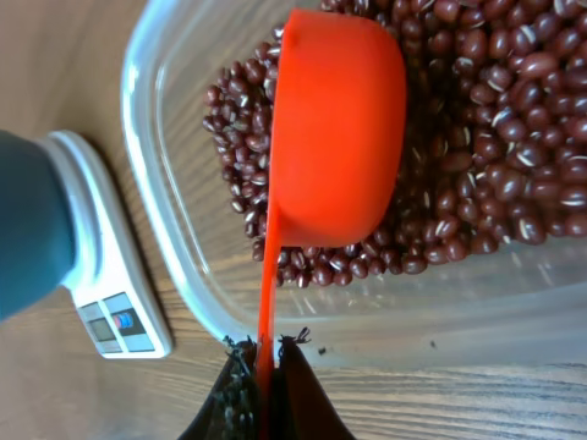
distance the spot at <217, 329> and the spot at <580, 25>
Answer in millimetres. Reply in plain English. distance from the spot at <217, 329> to the spot at <580, 25> is roughly 251 millimetres
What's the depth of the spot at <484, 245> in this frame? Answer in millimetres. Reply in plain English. The range from the camera to the spot at <484, 245> is 105 millimetres.
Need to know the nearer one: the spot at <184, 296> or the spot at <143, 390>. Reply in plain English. In the comparison between the spot at <184, 296> and the spot at <143, 390>, the closer to the camera is the spot at <184, 296>.
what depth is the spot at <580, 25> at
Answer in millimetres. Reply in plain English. The spot at <580, 25> lies at roughly 84 millimetres from the camera.
